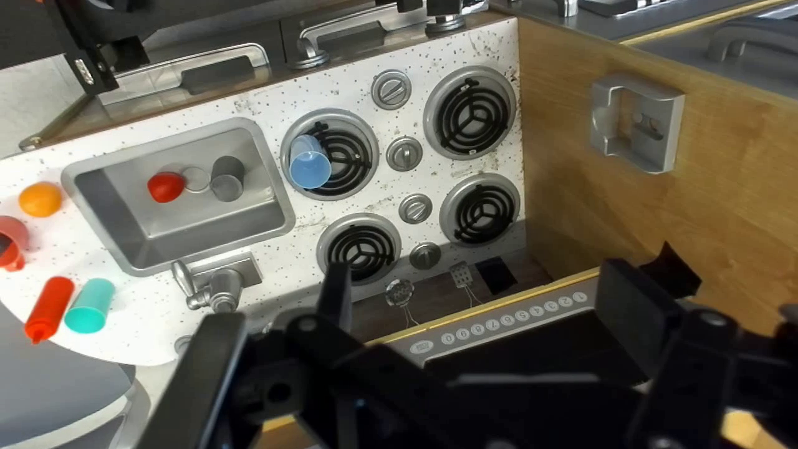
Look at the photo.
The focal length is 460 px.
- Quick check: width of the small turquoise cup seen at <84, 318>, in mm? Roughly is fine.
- 44 mm.
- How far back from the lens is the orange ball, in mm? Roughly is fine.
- 533 mm.
